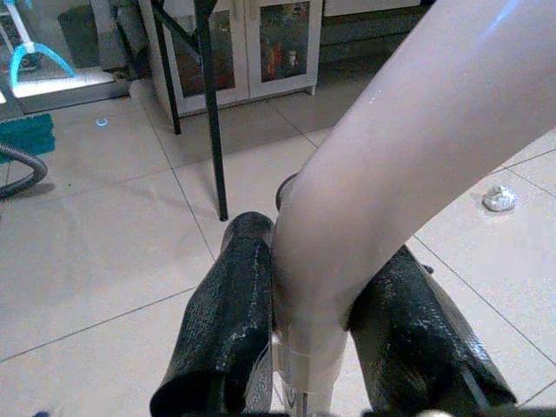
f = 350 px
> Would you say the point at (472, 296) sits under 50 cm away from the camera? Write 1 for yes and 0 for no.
0
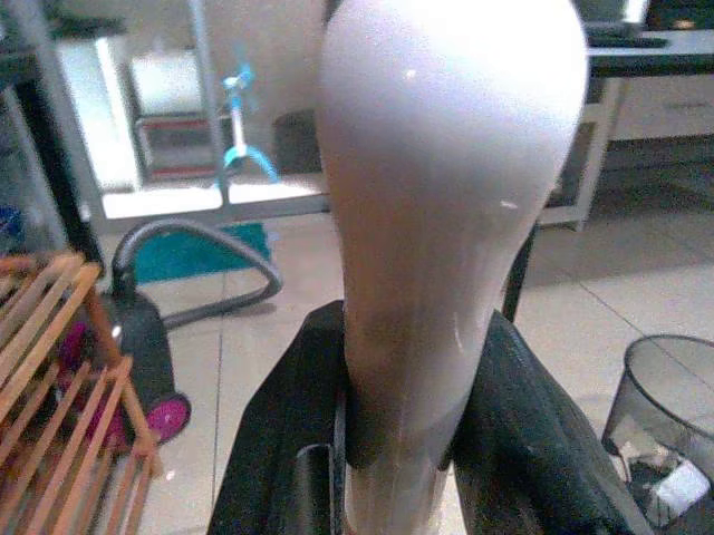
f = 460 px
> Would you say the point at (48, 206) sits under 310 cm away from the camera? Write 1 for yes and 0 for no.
1
